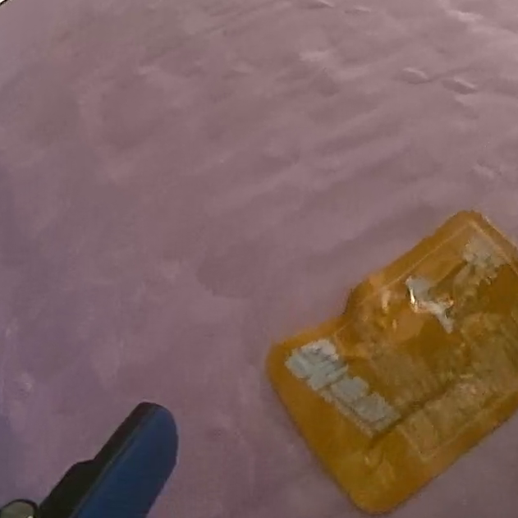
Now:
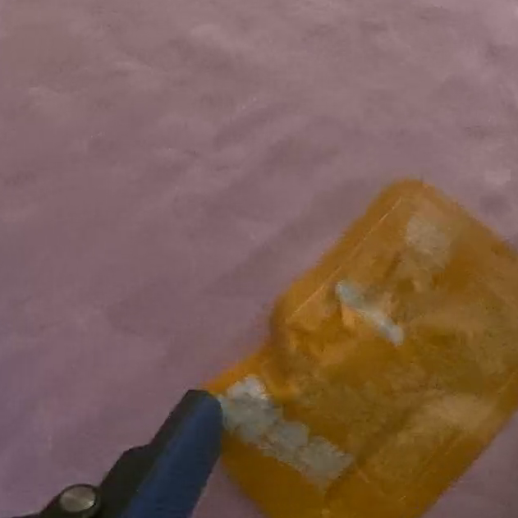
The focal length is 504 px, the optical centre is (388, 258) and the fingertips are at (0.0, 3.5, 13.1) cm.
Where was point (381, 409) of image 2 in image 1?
[427, 381]
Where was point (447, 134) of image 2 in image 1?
[506, 182]
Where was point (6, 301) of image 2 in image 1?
[88, 242]
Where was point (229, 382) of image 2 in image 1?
[304, 341]
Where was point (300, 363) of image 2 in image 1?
[370, 333]
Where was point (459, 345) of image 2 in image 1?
[493, 343]
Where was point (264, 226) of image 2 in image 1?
[352, 224]
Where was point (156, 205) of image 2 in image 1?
[255, 190]
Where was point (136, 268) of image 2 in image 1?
[231, 237]
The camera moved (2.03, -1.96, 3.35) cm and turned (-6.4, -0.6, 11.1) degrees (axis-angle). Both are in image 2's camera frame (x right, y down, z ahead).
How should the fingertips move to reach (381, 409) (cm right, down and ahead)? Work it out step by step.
Match in image 1: (427, 381)
Lens distortion: small
Corrected for the turn = (427, 381) rotated by (6.4, 0.6, -11.1) degrees = (449, 313)
Parallax in y = 313 - 409 = -96 px
Pixels from centre = 313 - 258 = 55 px
Depth = (focal length * move down - pixels from centre * move ahead) / parallax = (504 * (-1.96) - 55 * 3.35) / (-96) = (-987.84 - 184.25) / (-96) = -1172.09 / (-96) = 12.2 cm
Right of the camera = (x - centre x) * depth / focal length = (381 - 388) * 12.2 / 504 = -0.2 cm
Down from the camera = (y - centre y) * depth / focal length = (409 - 258) * 12.2 / 504 = 3.7 cm
From the fingertips = (right, down, depth) - fingertips = (-0.2, 3.7, 12.2) - (0.0, 3.5, 13.1) = (-0.2, 0.2, -0.9) cm
Between the fingers? yes
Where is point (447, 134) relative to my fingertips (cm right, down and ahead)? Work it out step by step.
Match in image 1: (506, 182)
Lens distortion: small
Corrected for the turn = (506, 182) rotated by (6.4, 0.6, -11.1) degrees = (492, 101)
Parallax in x = 492 - 447 = 45 px
Pixels from centre = 492 - 388 = 104 px
Depth = (focal length * move right - pixels from centre * move ahead) / parallax = (504 * 2.03 - 104 * 3.35) / 45 = (1023.12 - 348.4) / 45 = 674.72 / 45 = 15.0 cm
Right of the camera = (x - centre x) * depth / focal length = (447 - 388) * 15.0 / 504 = 1.8 cm
Down from the camera = (y - centre y) * depth / focal length = (134 - 258) * 15.0 / 504 = -3.7 cm
From the fingertips = (right, down, depth) - fingertips = (1.8, -3.7, 15.0) - (0.0, 3.5, 13.1) = (1.8, -7.2, 1.9) cm
Between the fingers? no
